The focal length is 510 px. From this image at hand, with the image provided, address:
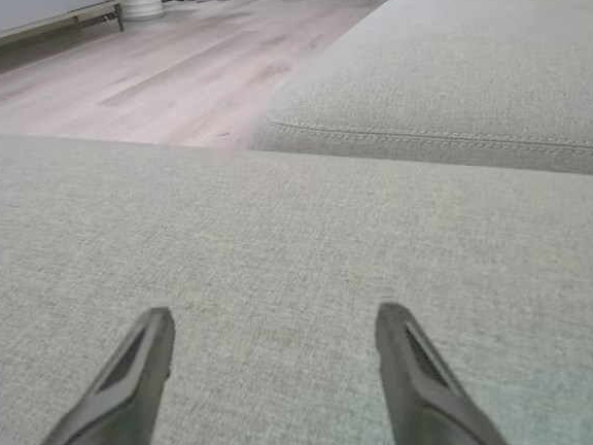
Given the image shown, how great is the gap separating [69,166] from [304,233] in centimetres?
17.4

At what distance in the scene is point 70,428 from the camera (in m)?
0.072

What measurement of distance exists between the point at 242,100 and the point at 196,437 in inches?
63.93

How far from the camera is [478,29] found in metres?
0.606

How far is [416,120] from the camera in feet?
1.499

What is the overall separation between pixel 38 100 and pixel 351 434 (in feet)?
6.539

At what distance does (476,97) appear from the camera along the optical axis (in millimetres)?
460

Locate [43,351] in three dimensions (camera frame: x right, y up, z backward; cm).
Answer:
(-8.0, -4.1, -15.2)

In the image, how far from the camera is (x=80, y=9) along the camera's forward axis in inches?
101.07

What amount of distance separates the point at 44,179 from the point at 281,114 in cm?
26.7

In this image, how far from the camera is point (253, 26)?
274.6 cm

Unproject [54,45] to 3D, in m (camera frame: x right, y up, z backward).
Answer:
(-1.266, 0.919, -2.677)

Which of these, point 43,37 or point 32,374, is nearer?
point 32,374

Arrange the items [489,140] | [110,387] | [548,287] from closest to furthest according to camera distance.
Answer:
[110,387] < [548,287] < [489,140]

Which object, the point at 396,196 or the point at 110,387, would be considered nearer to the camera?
the point at 110,387

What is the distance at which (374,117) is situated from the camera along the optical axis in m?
0.468

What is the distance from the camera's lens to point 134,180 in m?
0.276

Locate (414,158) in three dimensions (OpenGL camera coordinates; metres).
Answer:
(0.100, 0.054, -0.448)

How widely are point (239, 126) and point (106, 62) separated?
1131mm

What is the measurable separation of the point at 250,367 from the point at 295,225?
87mm

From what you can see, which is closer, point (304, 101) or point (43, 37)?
point (304, 101)

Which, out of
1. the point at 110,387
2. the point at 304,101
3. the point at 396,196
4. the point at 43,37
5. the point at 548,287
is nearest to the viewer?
the point at 110,387

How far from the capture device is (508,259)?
190 millimetres
